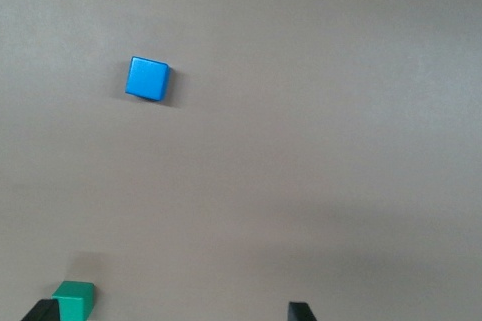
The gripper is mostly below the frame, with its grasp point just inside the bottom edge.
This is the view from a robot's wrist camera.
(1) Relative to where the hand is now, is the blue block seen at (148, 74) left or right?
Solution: left
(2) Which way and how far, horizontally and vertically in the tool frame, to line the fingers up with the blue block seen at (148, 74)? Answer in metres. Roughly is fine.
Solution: 0.06 m to the left, 0.15 m up
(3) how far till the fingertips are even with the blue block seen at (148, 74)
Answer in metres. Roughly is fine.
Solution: ~0.37 m
